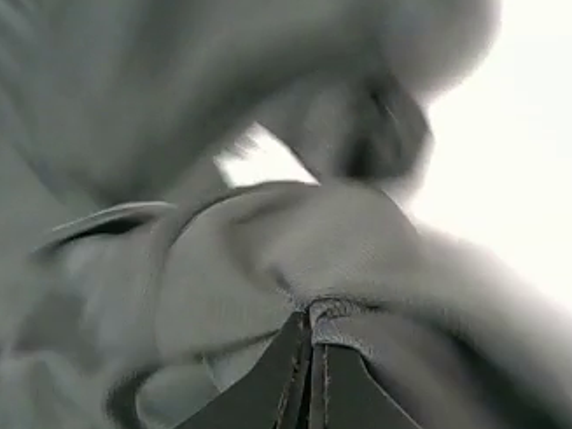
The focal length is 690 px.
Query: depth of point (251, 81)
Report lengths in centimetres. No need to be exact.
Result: 28 cm
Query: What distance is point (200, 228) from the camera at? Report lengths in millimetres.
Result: 263 mm
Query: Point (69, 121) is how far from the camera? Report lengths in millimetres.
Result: 332 mm
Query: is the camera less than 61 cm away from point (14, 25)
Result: yes
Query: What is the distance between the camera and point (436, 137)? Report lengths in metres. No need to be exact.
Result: 0.27 m
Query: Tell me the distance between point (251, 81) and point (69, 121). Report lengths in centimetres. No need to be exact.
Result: 10 cm
